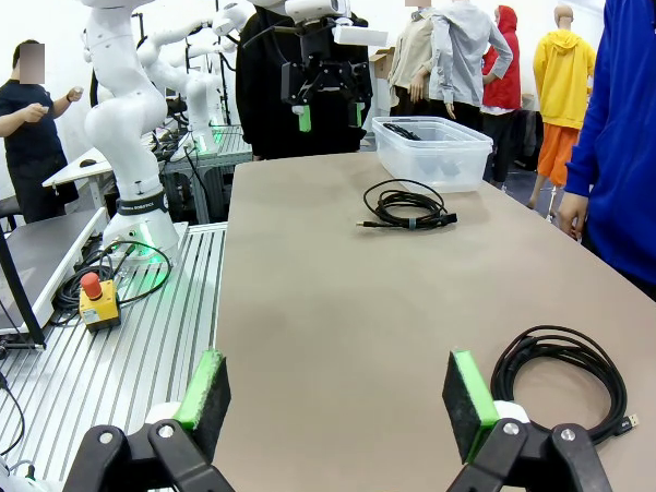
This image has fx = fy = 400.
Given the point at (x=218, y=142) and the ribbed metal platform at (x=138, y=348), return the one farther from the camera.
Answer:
Probably the point at (x=218, y=142).
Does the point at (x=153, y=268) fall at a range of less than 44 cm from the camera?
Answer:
No.
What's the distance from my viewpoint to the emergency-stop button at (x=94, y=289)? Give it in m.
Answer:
The emergency-stop button at (x=94, y=289) sits about 0.643 m away.
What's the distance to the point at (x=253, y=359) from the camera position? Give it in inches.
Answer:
The camera is 15.6 in from the point at (x=253, y=359).
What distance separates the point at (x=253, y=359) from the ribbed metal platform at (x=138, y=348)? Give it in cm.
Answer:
The distance is about 35.1 cm.
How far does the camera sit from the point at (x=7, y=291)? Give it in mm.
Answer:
Looks like 689 mm.
